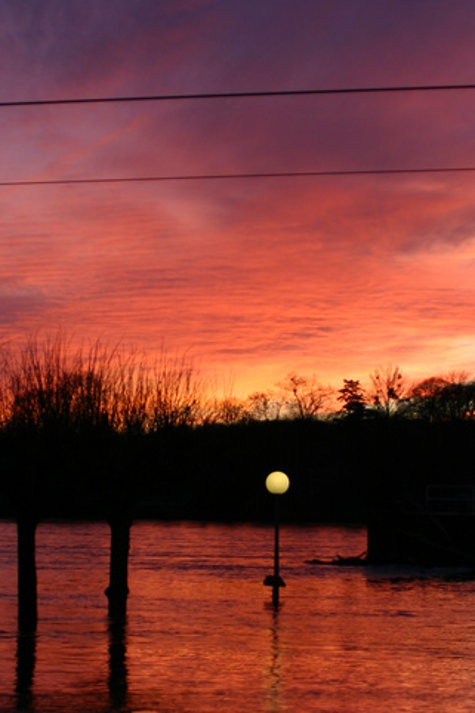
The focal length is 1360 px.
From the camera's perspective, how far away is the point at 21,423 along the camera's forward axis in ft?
93.4

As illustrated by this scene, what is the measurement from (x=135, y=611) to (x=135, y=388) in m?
5.28

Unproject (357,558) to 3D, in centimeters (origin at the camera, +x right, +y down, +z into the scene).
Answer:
(601, 1014, 6780)

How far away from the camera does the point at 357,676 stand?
1801 cm

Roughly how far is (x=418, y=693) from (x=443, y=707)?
138cm

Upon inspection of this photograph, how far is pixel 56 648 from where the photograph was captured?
21.7 metres

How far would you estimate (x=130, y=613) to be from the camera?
31.0 metres

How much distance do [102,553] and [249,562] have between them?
11.2m

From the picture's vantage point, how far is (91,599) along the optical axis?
1435 inches

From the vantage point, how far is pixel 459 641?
76.4 feet

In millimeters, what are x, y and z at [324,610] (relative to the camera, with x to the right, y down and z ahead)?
(2055, 5994, 31831)

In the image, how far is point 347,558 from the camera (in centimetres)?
6807

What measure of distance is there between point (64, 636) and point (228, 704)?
9392 mm

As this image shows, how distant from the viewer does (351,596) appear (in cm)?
3798

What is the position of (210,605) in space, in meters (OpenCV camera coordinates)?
(-0.67, 6.25, 33.93)

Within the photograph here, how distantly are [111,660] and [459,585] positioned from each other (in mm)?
25468

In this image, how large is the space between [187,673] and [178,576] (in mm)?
33522

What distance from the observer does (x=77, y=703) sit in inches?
597
